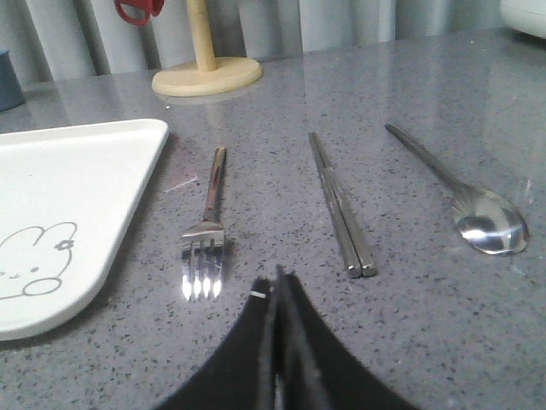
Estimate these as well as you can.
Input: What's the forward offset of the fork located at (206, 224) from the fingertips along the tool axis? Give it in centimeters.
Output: 14.3 centimeters.
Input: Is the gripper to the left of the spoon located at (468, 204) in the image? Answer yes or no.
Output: Yes.
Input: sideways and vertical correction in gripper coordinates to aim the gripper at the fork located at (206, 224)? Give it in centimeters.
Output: Left: 4.4 centimeters and down: 3.9 centimeters.
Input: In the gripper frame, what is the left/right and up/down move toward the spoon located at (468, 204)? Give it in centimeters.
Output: Right: 11.7 centimeters and down: 2.5 centimeters.
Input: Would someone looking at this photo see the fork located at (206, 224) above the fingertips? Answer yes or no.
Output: Yes.
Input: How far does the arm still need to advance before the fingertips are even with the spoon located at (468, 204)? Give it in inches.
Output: 5.6 inches.
